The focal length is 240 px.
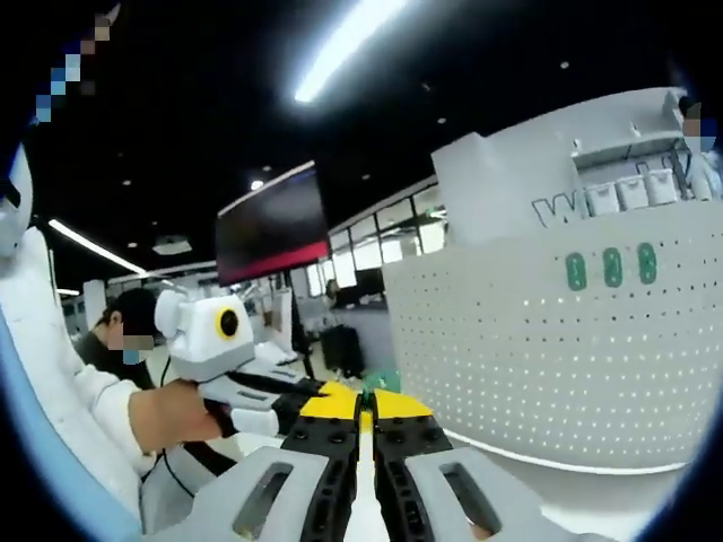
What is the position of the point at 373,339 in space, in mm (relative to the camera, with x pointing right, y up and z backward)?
(86, -676, -2670)

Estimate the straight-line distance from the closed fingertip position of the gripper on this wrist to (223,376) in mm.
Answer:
133

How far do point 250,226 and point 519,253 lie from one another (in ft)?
2.908

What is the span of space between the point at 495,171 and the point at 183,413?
307.0 centimetres

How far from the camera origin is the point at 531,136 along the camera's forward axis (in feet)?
6.104

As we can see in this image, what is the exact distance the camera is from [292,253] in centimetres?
77.2

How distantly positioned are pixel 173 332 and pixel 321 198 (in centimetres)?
65.9

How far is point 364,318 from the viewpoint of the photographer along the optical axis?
108.65 inches

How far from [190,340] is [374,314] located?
2.492 metres

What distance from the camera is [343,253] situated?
5712mm

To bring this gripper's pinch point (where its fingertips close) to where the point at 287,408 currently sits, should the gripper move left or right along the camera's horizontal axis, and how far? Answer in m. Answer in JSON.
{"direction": "left", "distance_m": 0.062}

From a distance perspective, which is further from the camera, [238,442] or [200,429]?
[238,442]

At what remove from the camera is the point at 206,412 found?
14.5 cm

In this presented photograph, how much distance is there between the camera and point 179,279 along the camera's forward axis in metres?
4.423

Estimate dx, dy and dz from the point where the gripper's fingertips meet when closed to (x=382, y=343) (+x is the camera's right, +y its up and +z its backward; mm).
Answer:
(170, -644, -2426)

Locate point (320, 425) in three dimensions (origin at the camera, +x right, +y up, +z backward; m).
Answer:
(-0.016, -0.051, -0.072)

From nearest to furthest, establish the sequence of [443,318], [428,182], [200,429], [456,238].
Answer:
[200,429], [443,318], [456,238], [428,182]

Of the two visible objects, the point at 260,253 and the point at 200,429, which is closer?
the point at 200,429

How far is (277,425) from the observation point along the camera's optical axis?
12.6 cm

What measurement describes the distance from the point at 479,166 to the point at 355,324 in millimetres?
2455

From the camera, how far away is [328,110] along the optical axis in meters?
1.977

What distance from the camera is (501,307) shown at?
0.299 metres

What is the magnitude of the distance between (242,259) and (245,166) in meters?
2.353

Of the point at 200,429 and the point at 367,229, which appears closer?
the point at 200,429

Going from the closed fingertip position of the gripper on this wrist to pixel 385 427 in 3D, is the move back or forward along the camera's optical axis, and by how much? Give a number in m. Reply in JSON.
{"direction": "back", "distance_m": 0.055}

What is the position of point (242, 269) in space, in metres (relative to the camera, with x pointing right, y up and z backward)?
(-0.494, 0.043, -0.869)

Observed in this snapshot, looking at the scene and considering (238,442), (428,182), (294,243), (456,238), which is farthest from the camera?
(428,182)
